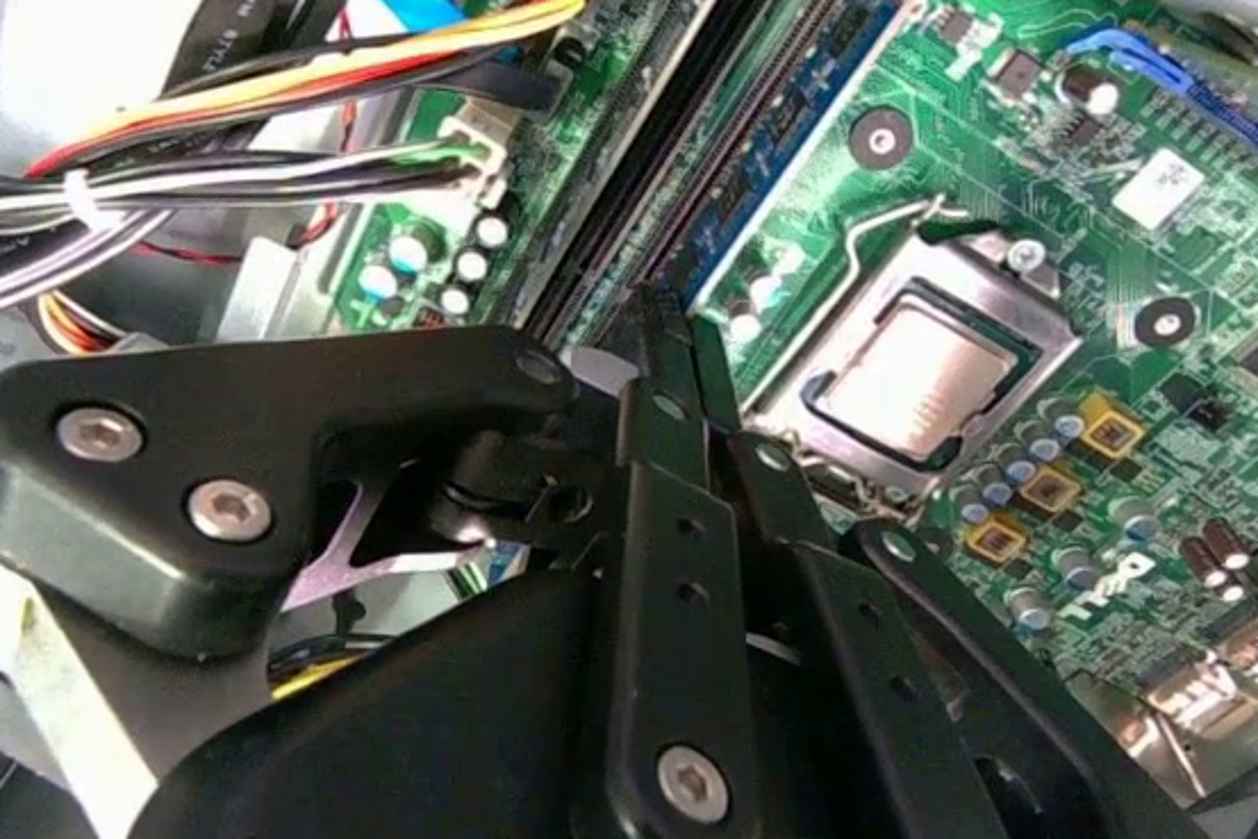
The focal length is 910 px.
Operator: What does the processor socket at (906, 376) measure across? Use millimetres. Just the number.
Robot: 57
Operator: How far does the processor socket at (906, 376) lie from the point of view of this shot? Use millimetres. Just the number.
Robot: 194
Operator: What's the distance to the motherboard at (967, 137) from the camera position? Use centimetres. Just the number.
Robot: 17.1
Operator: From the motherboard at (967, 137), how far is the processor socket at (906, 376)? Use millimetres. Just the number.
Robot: 50
